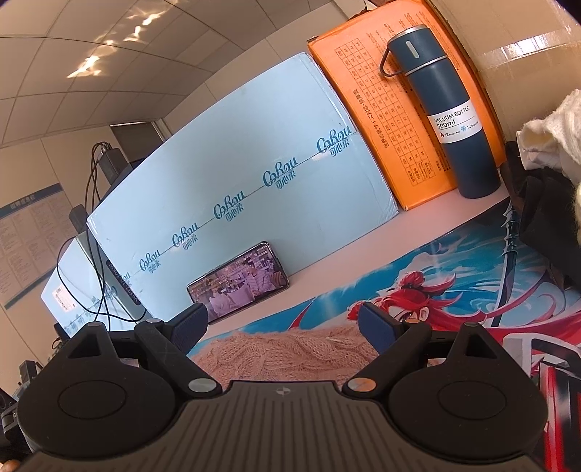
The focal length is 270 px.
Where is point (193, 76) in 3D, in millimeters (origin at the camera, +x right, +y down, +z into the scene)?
(-1287, -2435, 3311)

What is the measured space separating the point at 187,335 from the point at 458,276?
0.217 m

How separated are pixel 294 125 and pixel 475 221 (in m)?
0.264

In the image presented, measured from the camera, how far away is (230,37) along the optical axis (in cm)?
277.9

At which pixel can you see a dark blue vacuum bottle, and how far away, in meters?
(453, 120), 0.248 meters

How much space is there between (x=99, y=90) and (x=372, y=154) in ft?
10.164

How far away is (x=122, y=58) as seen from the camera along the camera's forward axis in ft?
6.160

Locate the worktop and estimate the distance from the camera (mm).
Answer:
(417,221), 335 mm

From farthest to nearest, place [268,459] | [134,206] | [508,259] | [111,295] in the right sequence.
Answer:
[111,295] > [134,206] > [508,259] > [268,459]

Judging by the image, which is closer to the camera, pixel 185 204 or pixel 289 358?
pixel 289 358

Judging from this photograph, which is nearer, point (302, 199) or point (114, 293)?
point (302, 199)

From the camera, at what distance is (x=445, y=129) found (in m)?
0.263

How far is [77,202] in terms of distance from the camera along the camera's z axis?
2.227 m

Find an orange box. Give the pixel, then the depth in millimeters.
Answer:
(381, 108), 327 millimeters

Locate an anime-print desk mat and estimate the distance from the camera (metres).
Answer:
(472, 283), 0.182 metres

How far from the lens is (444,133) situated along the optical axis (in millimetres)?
268

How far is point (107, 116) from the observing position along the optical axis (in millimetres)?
2708

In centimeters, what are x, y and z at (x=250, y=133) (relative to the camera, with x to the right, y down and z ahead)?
(-4.2, -15.1, 35.7)

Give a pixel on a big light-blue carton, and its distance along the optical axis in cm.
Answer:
[236, 174], 37.6 cm

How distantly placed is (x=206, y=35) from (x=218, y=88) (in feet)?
4.223

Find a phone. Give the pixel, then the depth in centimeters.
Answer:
[238,281], 40.8 centimeters

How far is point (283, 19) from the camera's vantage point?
9.455ft

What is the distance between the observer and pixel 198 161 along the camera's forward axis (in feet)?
1.222
